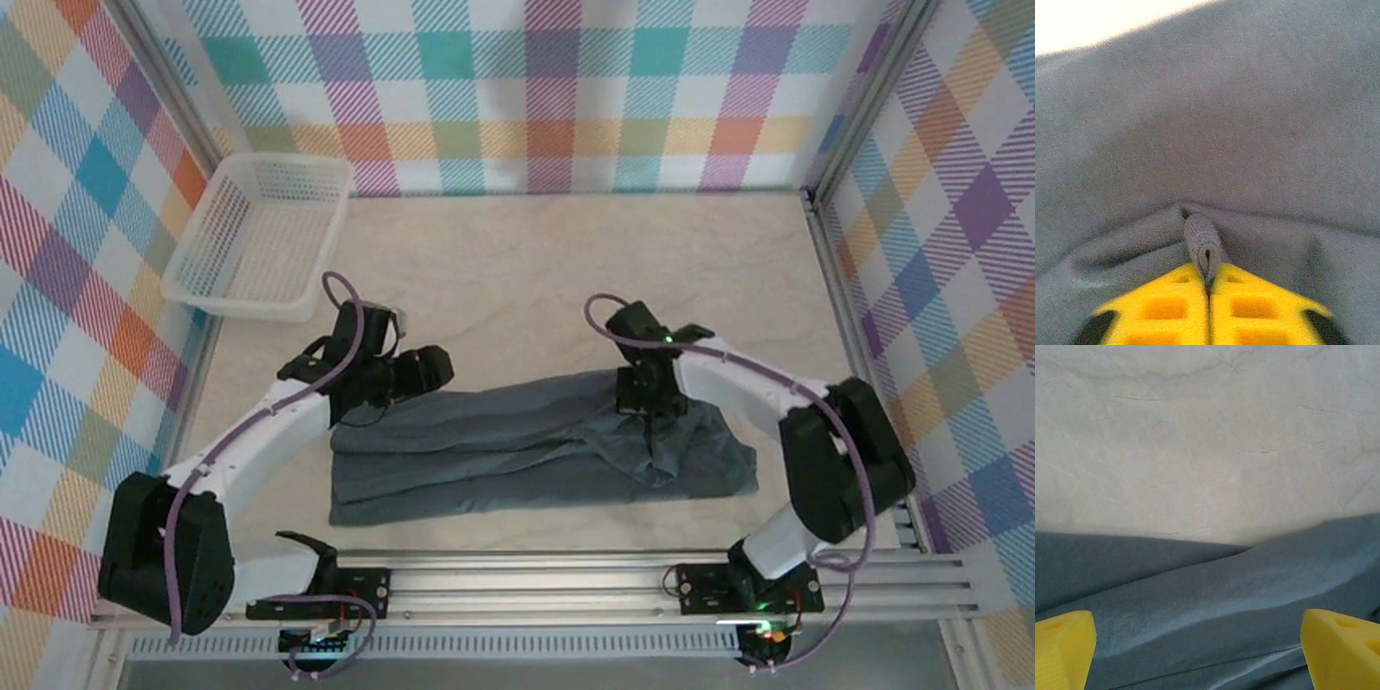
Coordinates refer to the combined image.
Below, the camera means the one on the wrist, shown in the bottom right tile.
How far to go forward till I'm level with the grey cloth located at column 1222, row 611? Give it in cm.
7.8
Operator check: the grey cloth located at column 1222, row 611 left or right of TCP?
right
